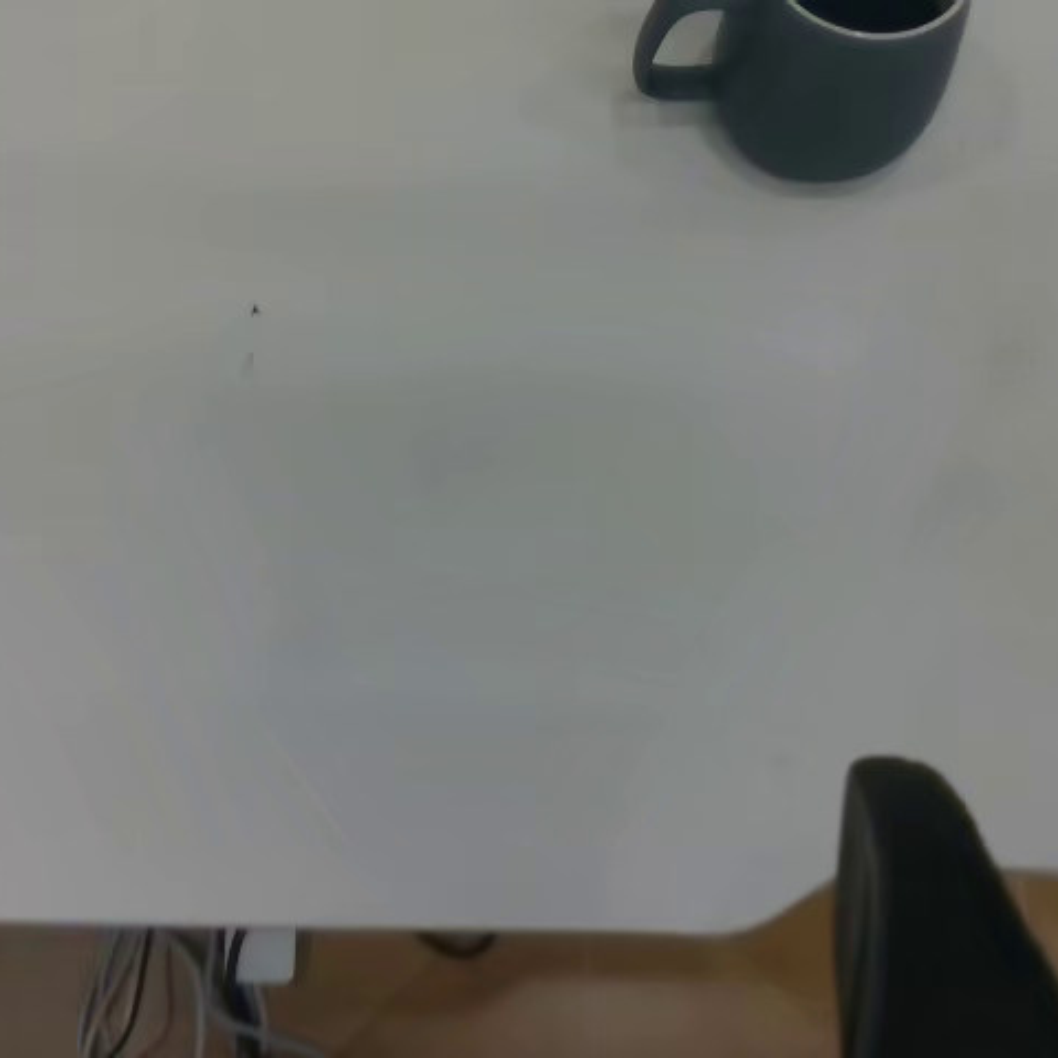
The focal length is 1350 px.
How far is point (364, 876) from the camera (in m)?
0.464
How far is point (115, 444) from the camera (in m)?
0.511
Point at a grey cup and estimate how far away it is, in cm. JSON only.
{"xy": [836, 89], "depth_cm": 50.5}
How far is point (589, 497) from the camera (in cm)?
51.1
